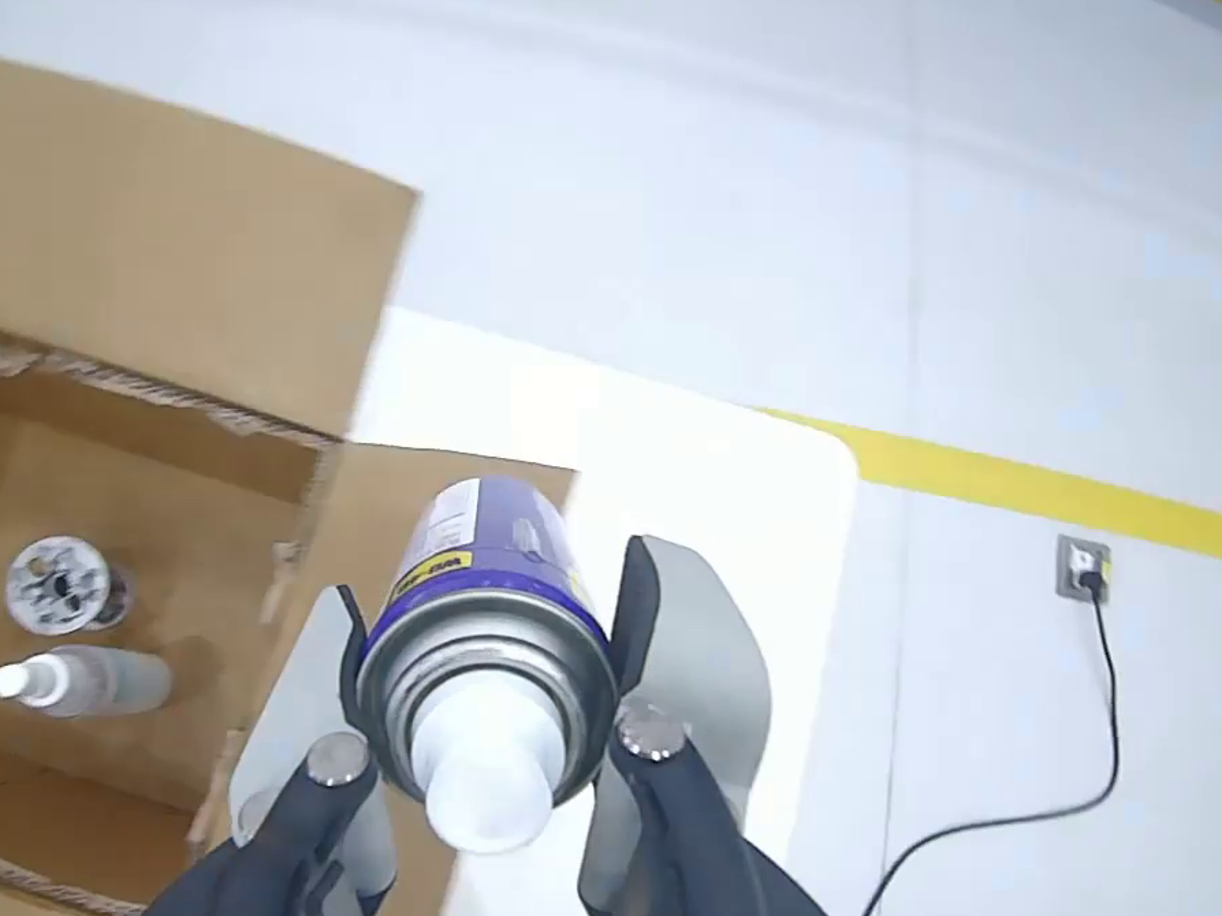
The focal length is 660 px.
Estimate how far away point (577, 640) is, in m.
0.103
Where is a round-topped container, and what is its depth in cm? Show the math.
Pixel: (58, 588)
Edge pixels: (3, 593), (122, 578)
Size in pixels = sqrt((122 - 3)**2 + (593 - 578)**2) = 120 px
Actual size ~ 6.6 cm
Depth = focal length * actual size / size in pixels = 660 * 6.6 / 120 = 36.3 cm
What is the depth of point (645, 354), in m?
1.115
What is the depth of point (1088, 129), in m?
1.288
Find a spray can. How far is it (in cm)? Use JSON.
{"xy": [483, 566], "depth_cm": 10.9}
